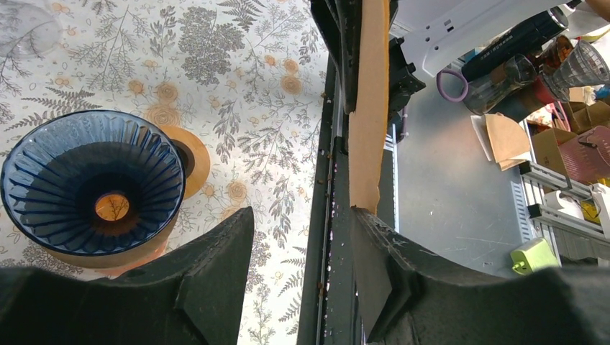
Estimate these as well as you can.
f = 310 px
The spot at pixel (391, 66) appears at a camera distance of 45.2 centimeters.
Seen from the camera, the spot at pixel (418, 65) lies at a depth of 43.0 centimeters.
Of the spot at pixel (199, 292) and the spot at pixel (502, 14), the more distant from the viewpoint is the spot at pixel (502, 14).
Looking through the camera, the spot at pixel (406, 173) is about 58.0 centimeters away.
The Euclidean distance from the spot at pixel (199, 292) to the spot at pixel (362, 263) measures 6.1 centimeters.
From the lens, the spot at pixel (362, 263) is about 11.3 centimeters away.
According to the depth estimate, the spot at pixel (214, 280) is 8.3 centimeters from the camera.
